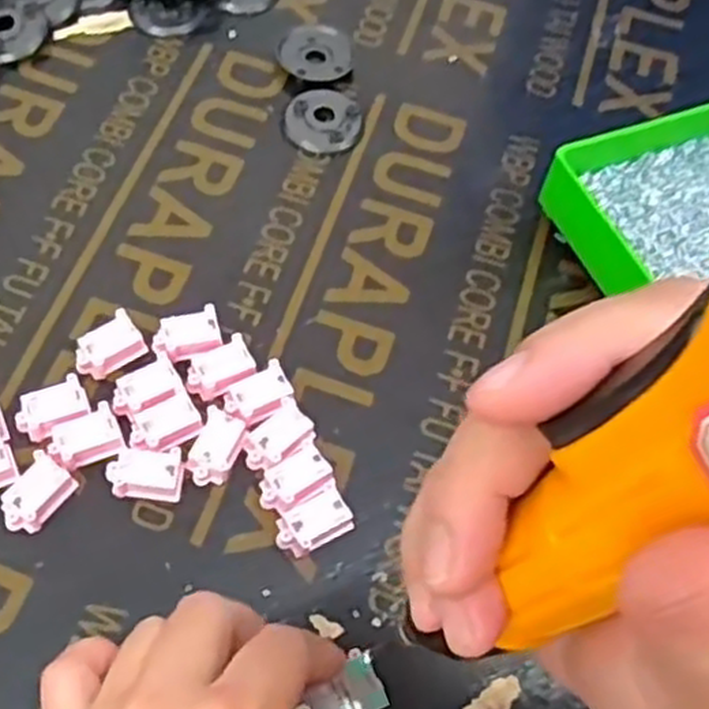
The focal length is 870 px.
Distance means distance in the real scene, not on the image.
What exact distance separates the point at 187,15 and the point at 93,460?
0.270m

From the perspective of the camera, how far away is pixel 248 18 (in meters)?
0.490

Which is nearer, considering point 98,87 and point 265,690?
point 265,690

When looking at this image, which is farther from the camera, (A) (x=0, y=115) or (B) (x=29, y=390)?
(A) (x=0, y=115)

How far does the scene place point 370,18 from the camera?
50.1 cm

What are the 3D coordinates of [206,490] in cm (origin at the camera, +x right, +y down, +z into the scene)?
(-6.0, 5.5, 34.4)

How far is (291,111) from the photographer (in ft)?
1.487

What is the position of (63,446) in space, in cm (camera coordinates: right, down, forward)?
(-11.6, 3.7, 33.6)

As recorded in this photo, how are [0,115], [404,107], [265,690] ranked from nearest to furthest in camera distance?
[265,690] → [0,115] → [404,107]

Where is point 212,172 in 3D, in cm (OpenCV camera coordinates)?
(-7.1, -9.0, 42.8)

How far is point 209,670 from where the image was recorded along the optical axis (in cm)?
25.2

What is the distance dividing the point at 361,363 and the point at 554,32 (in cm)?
24.9

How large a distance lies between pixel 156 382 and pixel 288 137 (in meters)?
0.161

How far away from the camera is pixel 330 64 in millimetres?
470

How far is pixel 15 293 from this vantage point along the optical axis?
377 millimetres

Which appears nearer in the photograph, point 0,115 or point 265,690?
point 265,690

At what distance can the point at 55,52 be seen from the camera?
45.9 centimetres

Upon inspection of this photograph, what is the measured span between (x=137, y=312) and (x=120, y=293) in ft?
0.063

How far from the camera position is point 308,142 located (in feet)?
1.462

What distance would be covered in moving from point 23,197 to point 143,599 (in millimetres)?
205

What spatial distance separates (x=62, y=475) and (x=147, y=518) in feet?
0.124

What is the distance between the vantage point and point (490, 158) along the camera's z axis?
0.458m

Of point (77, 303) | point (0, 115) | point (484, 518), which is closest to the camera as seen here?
point (484, 518)
